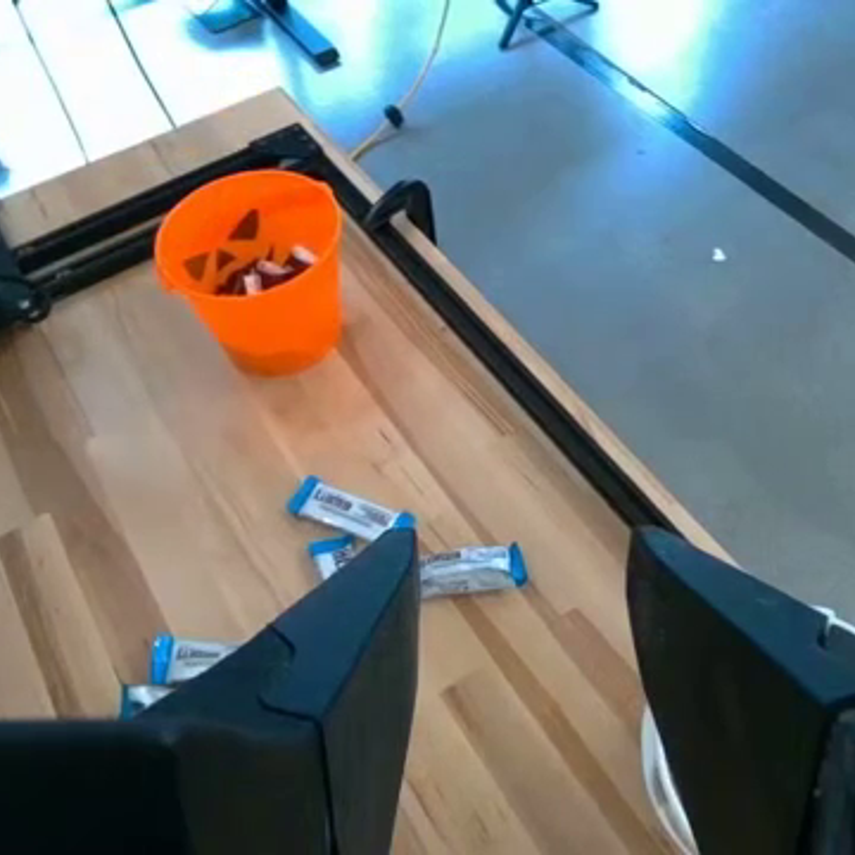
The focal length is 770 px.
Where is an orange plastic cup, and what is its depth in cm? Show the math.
Location: (264, 212)
Opposite edges: (248, 172), (248, 369)
Size in the image = 369 − 172 = 197 px
True size ≈ 16.8 cm
Depth = focal length × true size ÷ size in the image = 770 × 16.8 ÷ 197 = 65.7 cm
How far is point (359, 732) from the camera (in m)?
0.069
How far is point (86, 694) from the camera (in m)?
0.526
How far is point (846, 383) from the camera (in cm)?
169.9
